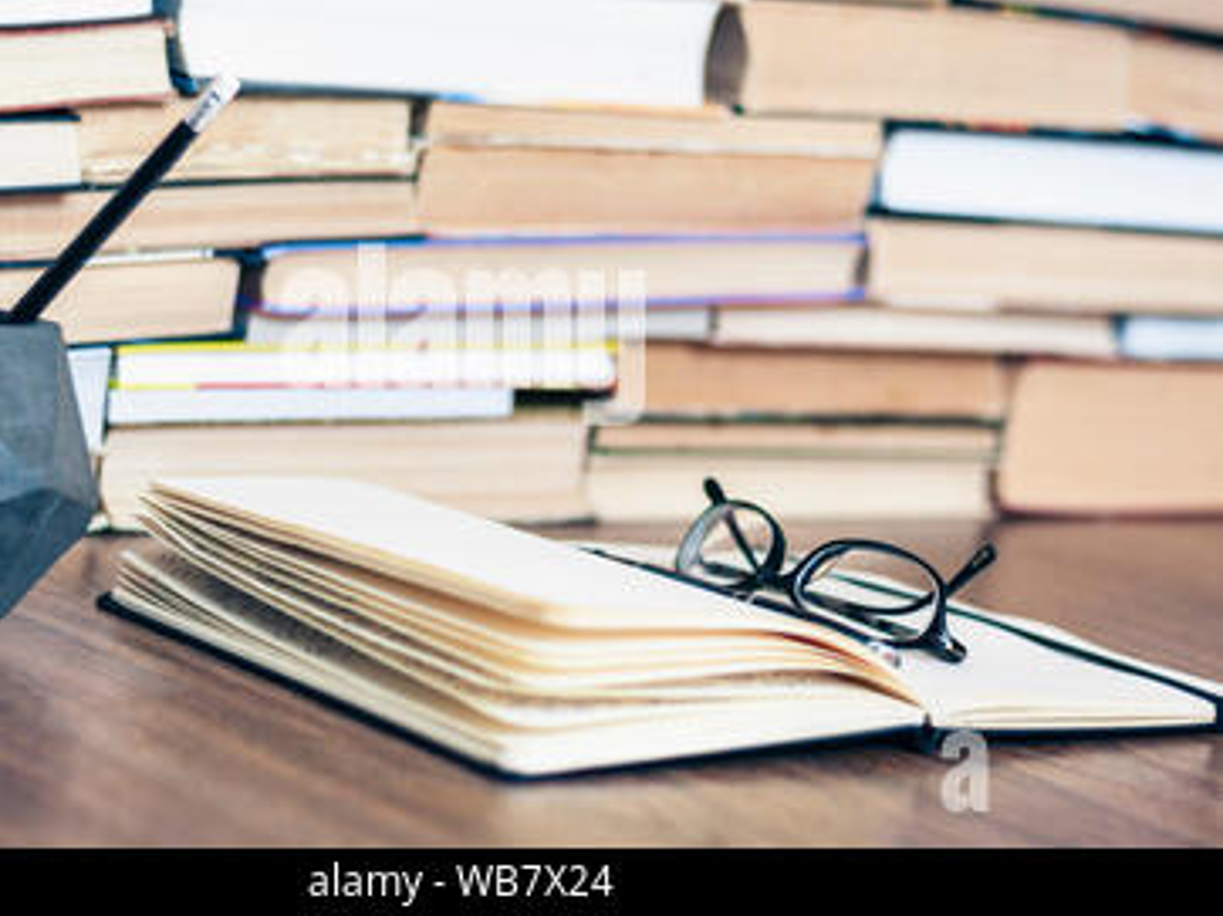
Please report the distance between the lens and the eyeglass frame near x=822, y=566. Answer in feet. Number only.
3.2

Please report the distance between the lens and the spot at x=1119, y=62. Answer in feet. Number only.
4.1

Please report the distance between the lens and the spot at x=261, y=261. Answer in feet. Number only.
3.6

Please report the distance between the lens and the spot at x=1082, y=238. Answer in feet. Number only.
4.2

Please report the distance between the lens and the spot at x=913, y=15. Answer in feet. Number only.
4.0

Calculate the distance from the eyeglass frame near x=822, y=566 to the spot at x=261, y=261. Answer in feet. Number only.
0.9

